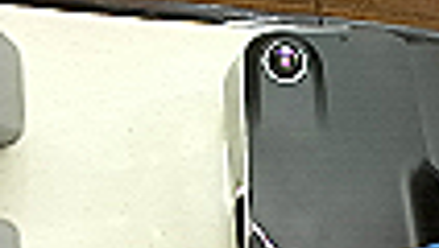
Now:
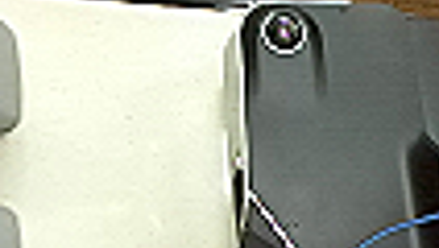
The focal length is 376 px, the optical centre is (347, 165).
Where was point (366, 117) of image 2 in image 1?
[367, 144]
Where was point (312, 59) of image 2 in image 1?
[313, 88]
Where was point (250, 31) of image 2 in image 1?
[251, 64]
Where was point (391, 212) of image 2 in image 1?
[394, 241]
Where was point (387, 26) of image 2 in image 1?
[387, 53]
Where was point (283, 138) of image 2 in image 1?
[285, 166]
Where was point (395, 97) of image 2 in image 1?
[396, 123]
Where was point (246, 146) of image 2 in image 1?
[248, 175]
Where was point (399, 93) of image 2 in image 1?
[400, 119]
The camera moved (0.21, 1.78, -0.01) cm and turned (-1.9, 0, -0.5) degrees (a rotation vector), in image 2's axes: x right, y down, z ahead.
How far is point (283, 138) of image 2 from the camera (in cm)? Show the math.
Same point in image 1: (285, 166)
Lens distortion: small
With the camera's turn undone = (285, 166) rotated by (1.9, 0, 0.5) degrees = (285, 153)
Shift in y = 153 - 138 = 15 px
Pixels from centre = 153 - 165 = -12 px
Depth = (focal length * move down - pixels from centre * move ahead) / shift = (376 * 1.78 - (-12) * (-0.01)) / 15 = (669.28 - 0.12) / 15 = 669.16 / 15 = 44.6 cm
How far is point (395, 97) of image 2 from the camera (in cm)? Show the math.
Same point in image 1: (396, 123)
Lens distortion: small
With the camera's turn undone = (396, 123) rotated by (1.9, 0, 0.5) degrees = (397, 111)
Shift in y = 111 - 97 = 14 px
Pixels from centre = 111 - 165 = -54 px
Depth = (focal length * move down - pixels from centre * move ahead) / shift = (376 * 1.78 - (-54) * (-0.01)) / 14 = (669.28 - 0.54) / 14 = 668.74 / 14 = 47.8 cm
